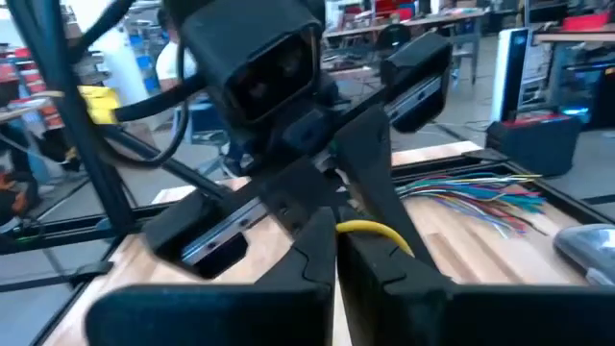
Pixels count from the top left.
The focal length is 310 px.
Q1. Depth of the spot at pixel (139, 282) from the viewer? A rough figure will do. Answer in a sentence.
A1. From the lens, the spot at pixel (139, 282) is about 45 cm away.

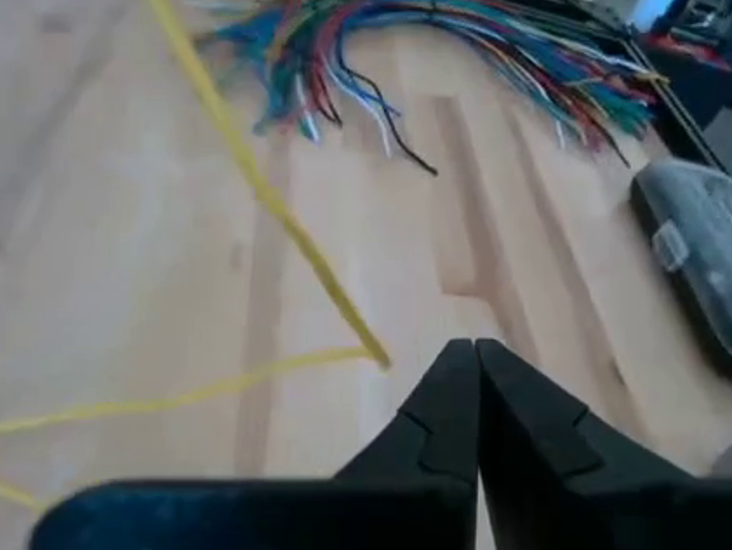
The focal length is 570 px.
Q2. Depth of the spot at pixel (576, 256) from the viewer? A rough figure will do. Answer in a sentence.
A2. From the lens, the spot at pixel (576, 256) is about 30 cm away.

